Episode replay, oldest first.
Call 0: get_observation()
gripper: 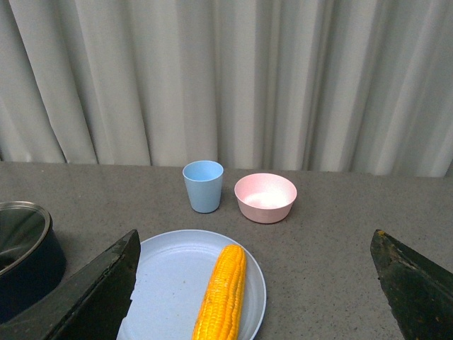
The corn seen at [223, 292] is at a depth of 342 millimetres.
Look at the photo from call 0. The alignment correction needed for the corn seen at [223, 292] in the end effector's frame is 13 millimetres to the left and 227 millimetres down.
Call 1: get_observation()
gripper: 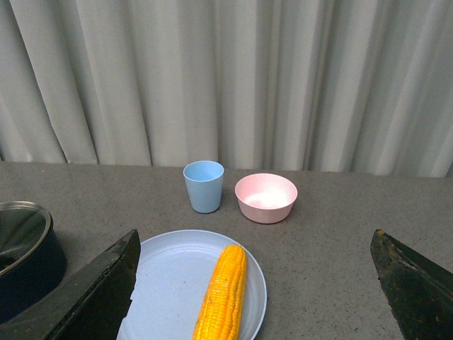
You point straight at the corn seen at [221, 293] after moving 15 millimetres to the left and 227 millimetres down.
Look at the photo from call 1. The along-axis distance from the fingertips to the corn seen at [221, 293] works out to 146 millimetres.
